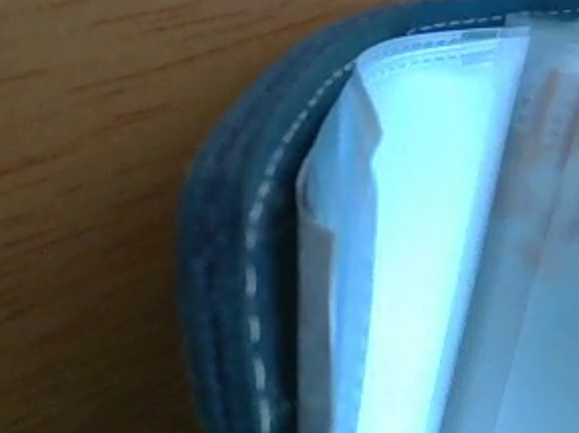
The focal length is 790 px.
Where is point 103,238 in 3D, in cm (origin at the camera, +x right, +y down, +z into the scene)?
(-1.7, 0.2, 7.0)

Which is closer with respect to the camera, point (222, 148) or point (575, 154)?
point (222, 148)

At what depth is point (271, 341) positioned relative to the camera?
6.9 centimetres

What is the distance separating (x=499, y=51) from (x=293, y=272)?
1.66 inches

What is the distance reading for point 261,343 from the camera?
68mm

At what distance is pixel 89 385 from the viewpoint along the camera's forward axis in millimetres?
75

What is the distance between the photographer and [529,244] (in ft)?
0.345

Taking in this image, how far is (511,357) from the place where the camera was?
0.111m

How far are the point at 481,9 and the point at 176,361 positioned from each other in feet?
0.177

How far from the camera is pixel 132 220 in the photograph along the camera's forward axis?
2.82 inches

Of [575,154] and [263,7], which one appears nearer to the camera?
[263,7]

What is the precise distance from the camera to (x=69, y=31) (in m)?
0.060

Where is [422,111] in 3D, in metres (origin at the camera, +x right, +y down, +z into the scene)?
(0.014, -0.011, 0.086)

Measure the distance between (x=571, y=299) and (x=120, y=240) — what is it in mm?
63

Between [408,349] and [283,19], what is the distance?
0.157 ft

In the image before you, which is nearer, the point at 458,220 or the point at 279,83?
the point at 279,83

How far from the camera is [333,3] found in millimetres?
80

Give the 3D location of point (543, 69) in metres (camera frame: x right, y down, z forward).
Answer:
(0.032, -0.018, 0.099)

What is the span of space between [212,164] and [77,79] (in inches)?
0.57

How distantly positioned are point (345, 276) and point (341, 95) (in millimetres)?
17

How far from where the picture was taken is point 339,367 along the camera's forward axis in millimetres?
72
